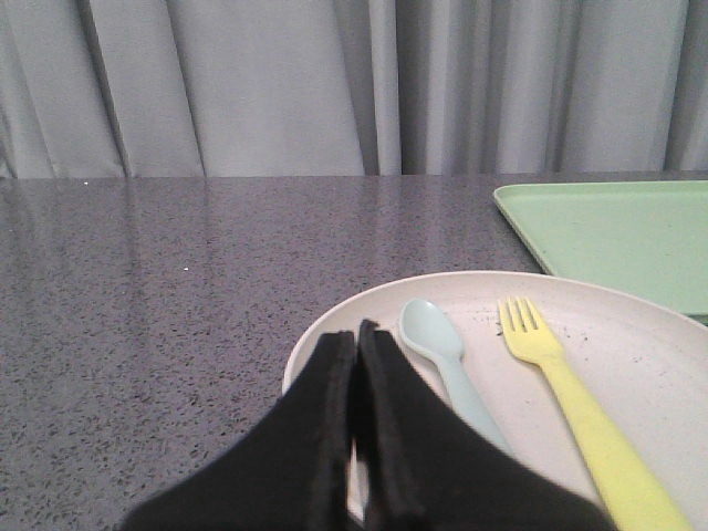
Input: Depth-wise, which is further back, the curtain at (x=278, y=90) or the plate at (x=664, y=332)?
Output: The curtain.
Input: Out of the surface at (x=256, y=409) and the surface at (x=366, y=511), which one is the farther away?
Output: The surface at (x=256, y=409).
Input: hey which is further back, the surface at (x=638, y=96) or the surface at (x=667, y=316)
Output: The surface at (x=638, y=96).
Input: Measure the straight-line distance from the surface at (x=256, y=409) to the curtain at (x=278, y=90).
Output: 447 millimeters.
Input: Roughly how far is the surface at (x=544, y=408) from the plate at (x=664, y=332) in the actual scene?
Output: 81 millimeters.
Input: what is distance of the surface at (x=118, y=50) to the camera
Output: 597 millimeters.
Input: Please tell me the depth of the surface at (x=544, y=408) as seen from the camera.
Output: 245 millimeters.
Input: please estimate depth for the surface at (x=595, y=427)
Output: 220 millimeters.
